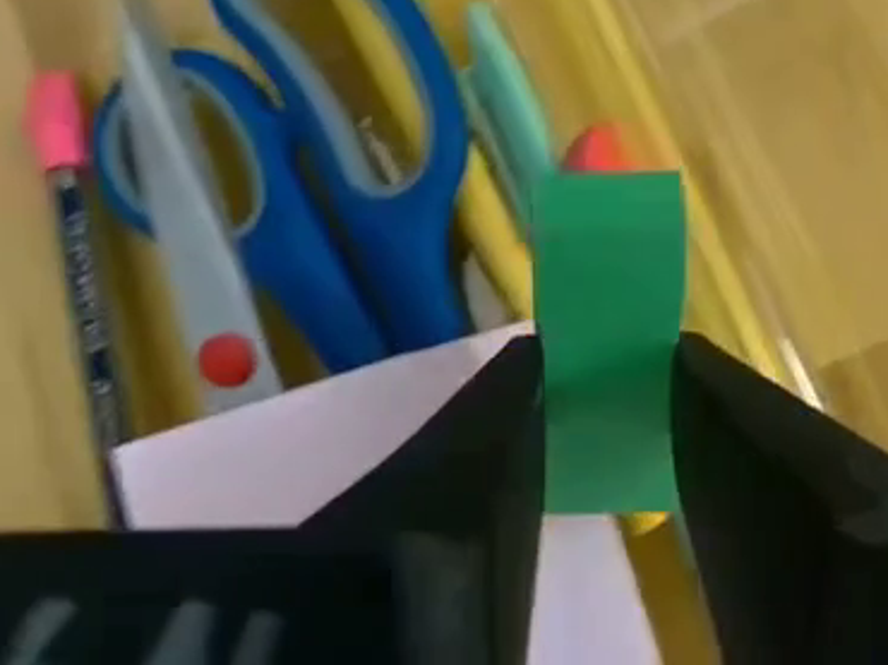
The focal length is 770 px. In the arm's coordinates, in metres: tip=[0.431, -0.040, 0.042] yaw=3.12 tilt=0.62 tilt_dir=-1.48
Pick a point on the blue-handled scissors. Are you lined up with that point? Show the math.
Blue-handled scissors: pixel (277, 162)
Going straight down, the gripper lands at: (615, 361)
Gap right in the image ≈ -0.060 m
Gap up in the image ≈ 0.038 m
Image right, in the arm's axes = (cos(yaw), sin(yaw)) = (cos(3.12), sin(3.12)) = (-1.000, 0.022)
Image up, in the arm's axes = (-sin(yaw), cos(yaw)) = (-0.022, -1.000)
Move = gap right × image right + gap up × image up = -0.060 × (-1.000, 0.022) + 0.038 × (-0.022, -1.000) = (0.059, -0.039) m
Target = tip + move = (0.431, -0.040) + (0.059, -0.039) = (0.490, -0.079) m
Length of the move = √(0.059² + (-0.039)²) = 0.071 m
Lined up (within 0.02 m)? 0.071 ≥ 0.02, so no
